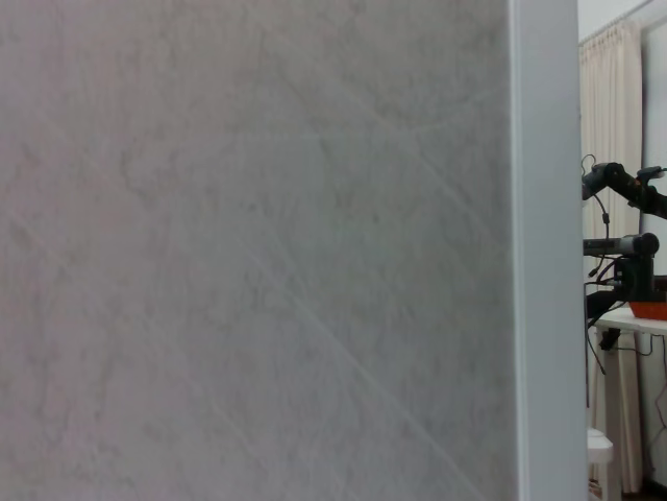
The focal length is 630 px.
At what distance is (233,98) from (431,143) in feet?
0.535

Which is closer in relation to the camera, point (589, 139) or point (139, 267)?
point (139, 267)

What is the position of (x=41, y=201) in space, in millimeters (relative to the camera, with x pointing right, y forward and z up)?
(-221, 471, 37)

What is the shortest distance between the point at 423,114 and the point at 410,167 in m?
0.045

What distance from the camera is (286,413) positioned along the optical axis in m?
0.497

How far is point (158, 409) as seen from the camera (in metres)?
0.482

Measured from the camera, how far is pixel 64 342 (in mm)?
472

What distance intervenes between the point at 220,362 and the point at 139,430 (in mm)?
77

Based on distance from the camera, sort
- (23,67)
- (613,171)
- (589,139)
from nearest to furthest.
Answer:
(23,67)
(613,171)
(589,139)

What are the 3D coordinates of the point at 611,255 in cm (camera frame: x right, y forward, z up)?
(74.2, 174.4, -0.9)

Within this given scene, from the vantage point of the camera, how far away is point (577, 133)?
0.533m

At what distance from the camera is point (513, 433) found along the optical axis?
52.6 centimetres

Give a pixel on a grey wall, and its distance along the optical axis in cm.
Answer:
[262, 252], 49.6 cm

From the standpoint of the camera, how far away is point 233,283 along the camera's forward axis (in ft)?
1.613

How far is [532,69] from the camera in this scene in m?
0.526

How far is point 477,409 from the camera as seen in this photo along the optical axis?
52.2 centimetres

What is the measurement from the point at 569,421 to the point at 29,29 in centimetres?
52.3
